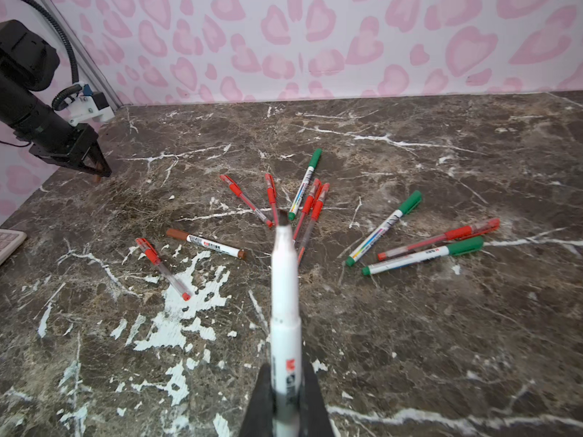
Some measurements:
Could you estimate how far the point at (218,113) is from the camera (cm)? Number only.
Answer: 57.9
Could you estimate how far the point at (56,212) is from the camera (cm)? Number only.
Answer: 47.2
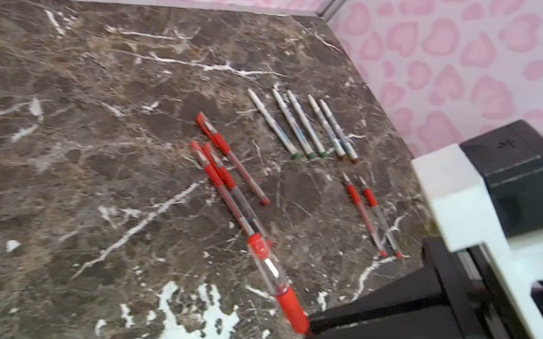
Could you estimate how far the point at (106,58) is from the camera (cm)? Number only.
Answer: 44.7
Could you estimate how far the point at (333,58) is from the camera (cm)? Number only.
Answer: 80.4
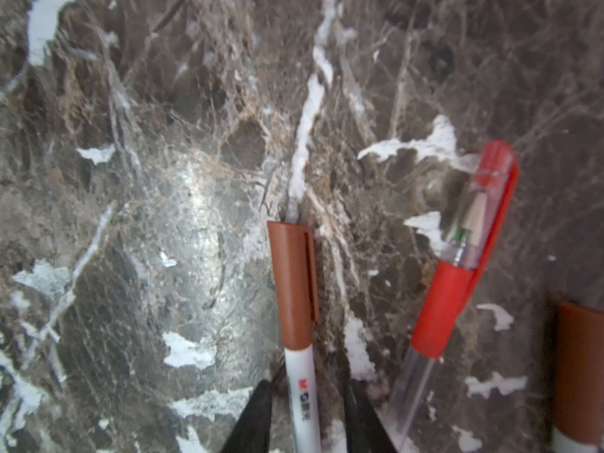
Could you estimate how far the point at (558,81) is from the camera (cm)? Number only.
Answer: 7.6
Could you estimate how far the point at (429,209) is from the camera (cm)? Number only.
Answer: 8.6
